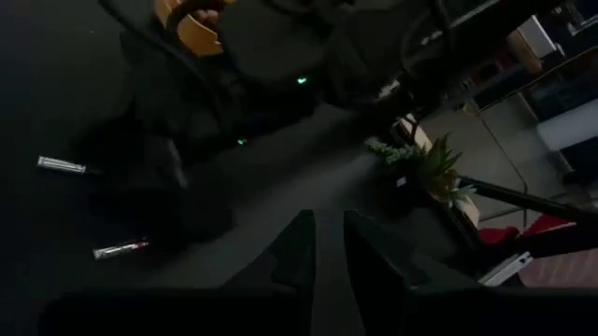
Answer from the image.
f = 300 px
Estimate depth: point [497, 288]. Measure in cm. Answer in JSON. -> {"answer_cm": 3.6}
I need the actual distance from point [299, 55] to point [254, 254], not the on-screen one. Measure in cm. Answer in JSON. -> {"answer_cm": 22.6}
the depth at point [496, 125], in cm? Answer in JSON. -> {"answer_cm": 382.4}
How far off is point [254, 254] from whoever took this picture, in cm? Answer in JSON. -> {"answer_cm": 33.1}
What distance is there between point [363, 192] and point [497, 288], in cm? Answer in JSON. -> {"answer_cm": 46.7}
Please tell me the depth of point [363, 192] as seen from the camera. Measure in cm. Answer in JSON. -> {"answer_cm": 49.5}
